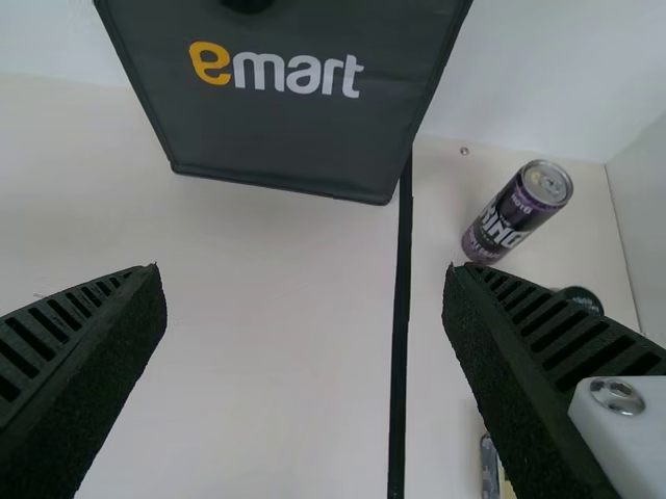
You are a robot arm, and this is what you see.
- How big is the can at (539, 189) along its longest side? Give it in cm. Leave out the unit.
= 15.5
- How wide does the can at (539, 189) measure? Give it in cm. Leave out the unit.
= 5.5
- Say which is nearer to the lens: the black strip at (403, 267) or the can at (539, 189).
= can
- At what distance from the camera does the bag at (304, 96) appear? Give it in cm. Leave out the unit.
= 38.2
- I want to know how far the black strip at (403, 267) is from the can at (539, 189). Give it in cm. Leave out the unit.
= 18.2
